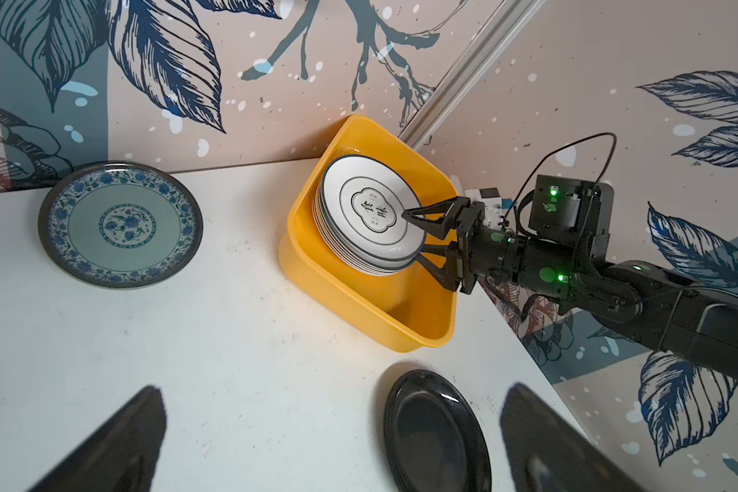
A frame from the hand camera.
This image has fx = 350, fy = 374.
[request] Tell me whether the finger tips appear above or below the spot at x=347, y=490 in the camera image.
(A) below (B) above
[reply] B
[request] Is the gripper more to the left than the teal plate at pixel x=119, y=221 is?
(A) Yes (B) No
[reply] B
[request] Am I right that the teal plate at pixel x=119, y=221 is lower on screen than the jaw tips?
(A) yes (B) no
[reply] B
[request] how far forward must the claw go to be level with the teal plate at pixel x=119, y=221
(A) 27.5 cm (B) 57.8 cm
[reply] A
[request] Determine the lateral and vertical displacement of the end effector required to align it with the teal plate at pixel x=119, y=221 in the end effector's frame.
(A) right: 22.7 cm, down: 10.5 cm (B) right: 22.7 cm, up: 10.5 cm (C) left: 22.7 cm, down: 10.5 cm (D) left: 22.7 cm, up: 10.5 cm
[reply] C
